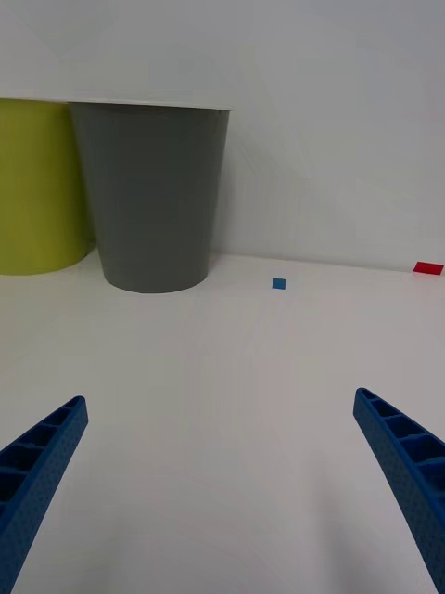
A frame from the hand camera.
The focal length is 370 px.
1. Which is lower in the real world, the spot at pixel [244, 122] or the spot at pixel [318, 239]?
The spot at pixel [318, 239].
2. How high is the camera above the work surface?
21.9 cm.
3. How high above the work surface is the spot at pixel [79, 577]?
0.0 cm.
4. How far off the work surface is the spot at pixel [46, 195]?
11.3 cm.
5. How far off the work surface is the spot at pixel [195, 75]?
27.3 cm.
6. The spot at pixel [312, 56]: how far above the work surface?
30.1 cm.
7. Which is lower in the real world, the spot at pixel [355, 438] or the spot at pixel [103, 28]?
The spot at pixel [355, 438].
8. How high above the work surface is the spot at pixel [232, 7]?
35.2 cm.
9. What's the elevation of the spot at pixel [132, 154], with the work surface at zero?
17.8 cm.
